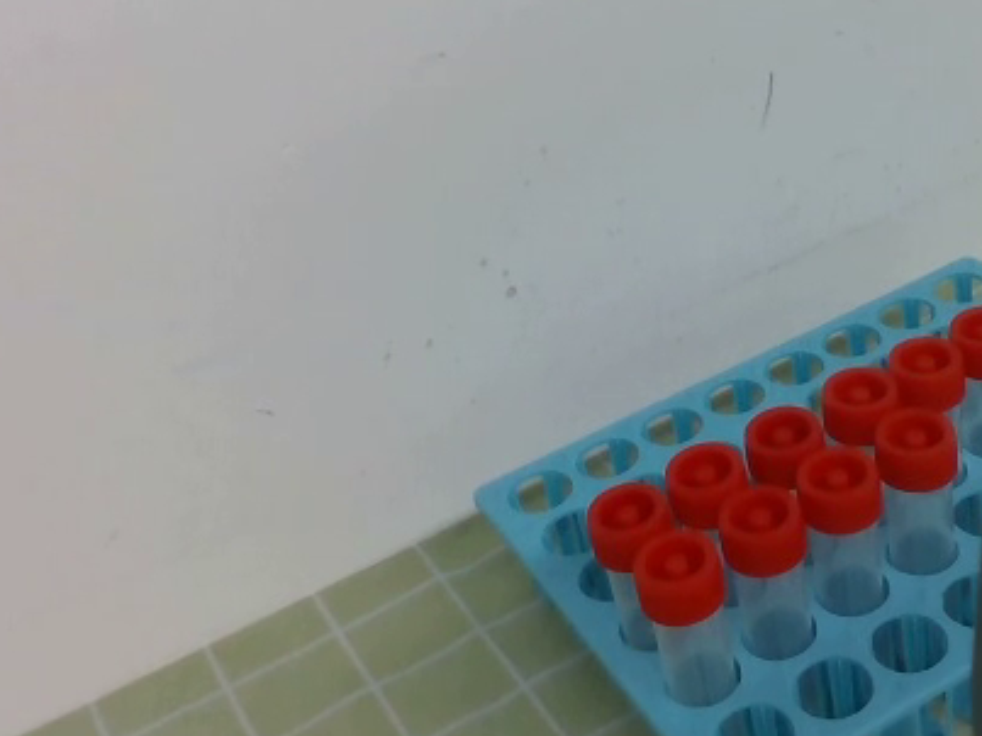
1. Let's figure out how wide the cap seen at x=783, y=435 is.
I'd estimate 0.028 metres.
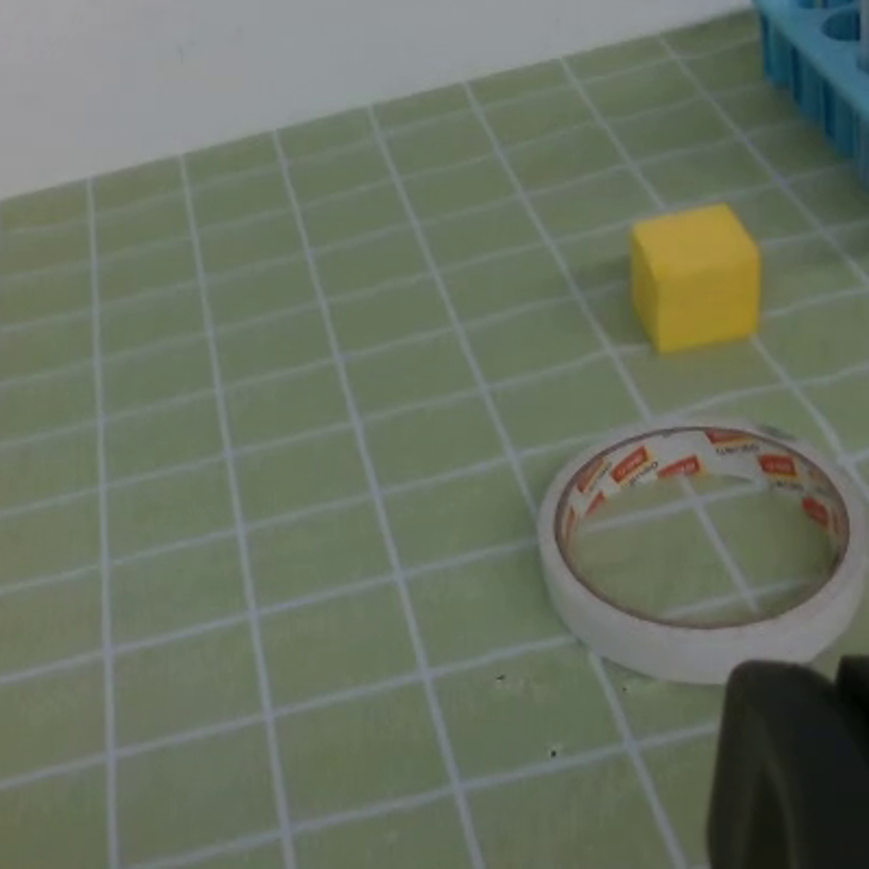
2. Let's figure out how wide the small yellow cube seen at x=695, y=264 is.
I'd estimate 0.048 metres.
